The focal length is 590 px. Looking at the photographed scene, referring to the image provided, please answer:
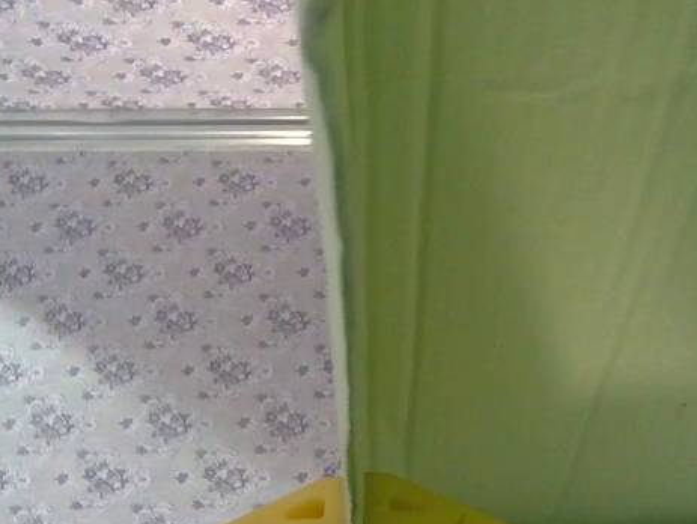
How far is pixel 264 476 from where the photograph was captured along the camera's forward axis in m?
0.626

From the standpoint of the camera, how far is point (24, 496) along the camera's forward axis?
617 mm

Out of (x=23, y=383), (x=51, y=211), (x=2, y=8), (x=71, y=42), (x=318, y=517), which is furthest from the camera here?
(x=51, y=211)

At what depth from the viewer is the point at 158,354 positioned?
66.6cm

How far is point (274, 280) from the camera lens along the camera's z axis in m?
0.695

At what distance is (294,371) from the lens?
0.662 metres

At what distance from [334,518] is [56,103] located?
751mm

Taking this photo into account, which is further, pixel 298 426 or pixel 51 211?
pixel 51 211

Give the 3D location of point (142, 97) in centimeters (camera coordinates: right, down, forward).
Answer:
(-24.2, -19.3, 69.7)

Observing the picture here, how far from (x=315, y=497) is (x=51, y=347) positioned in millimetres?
678

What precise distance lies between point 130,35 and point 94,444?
0.433 meters

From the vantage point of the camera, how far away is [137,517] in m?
0.612

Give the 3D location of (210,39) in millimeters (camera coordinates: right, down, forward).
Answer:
(-140, -224, 604)

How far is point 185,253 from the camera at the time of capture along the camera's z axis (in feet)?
2.308

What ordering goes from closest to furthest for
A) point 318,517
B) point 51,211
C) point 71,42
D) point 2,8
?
point 318,517
point 2,8
point 71,42
point 51,211

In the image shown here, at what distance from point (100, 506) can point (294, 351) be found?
264 mm

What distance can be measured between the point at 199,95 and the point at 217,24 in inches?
5.04

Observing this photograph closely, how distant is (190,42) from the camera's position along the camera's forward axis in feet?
1.997

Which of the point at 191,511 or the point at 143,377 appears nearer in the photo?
the point at 191,511

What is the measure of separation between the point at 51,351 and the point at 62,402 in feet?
0.199

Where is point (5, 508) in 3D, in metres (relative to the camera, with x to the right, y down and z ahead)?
(-0.367, 0.263, 0.613)

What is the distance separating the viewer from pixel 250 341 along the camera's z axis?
67.2 centimetres
